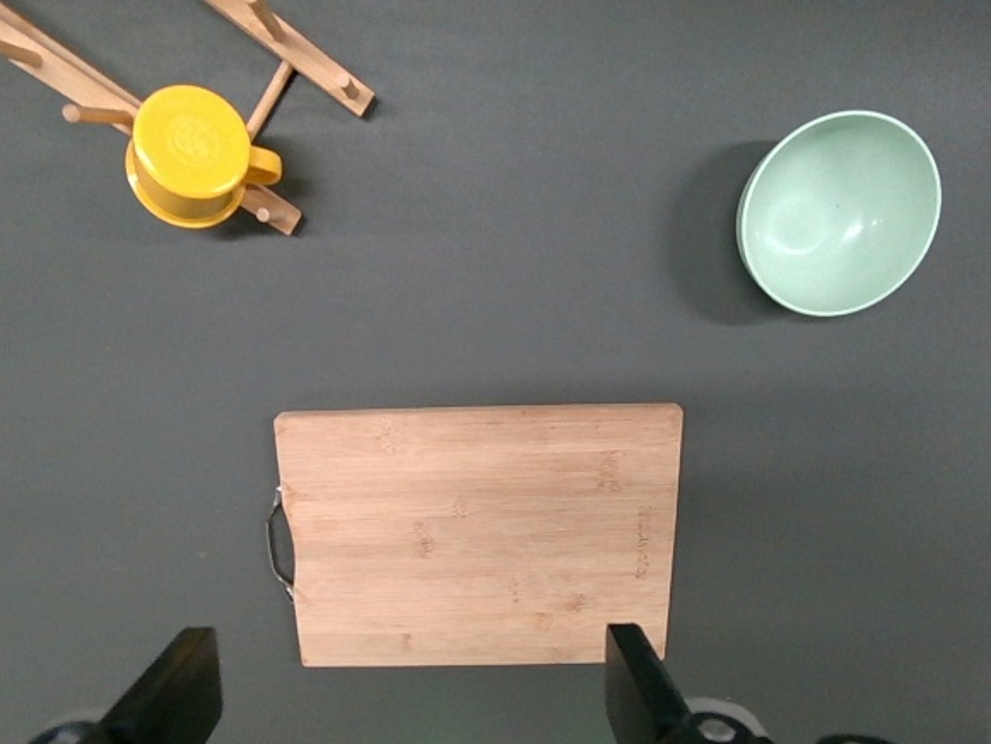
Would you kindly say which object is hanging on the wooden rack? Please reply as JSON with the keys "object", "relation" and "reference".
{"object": "yellow mug", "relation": "on", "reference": "wooden rack"}
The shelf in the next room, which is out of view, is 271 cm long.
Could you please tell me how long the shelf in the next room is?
The shelf in the next room is 271 cm long.
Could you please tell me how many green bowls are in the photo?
One bowl
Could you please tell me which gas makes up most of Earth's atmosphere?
Nitrogen
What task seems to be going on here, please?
Handling or arranging kitchen items
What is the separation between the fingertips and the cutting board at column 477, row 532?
15.8 inches
